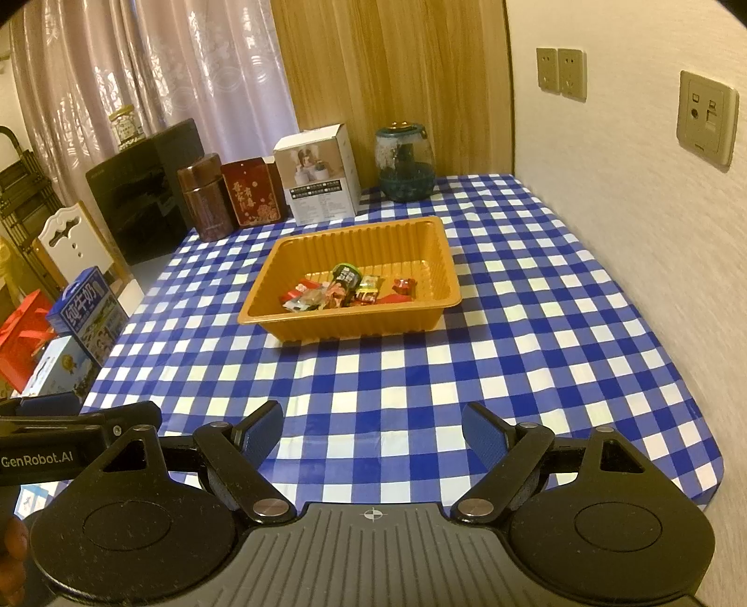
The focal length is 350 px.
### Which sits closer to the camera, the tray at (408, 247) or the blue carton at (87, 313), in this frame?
the tray

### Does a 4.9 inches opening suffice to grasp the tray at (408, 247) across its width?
no

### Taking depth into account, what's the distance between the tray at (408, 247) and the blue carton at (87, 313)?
94.4 centimetres

